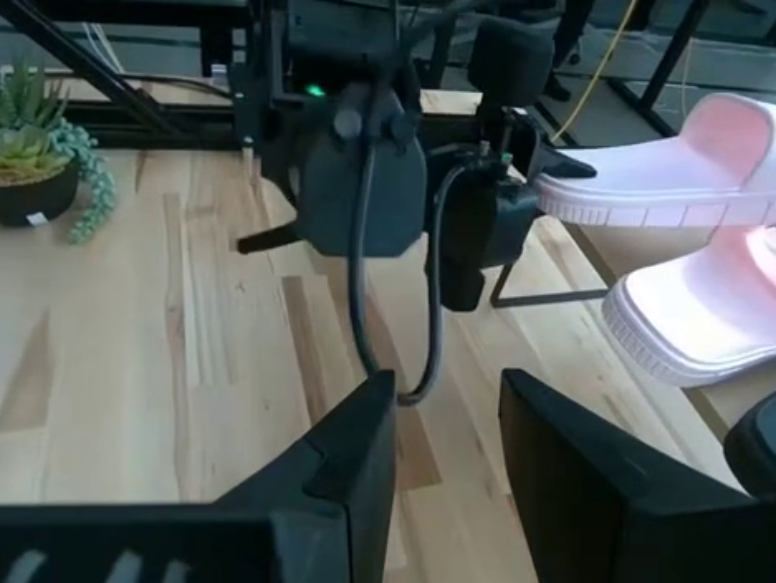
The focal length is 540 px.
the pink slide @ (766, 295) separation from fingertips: 32.7cm
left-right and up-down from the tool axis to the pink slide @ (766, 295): right by 22.4cm / down by 6.4cm
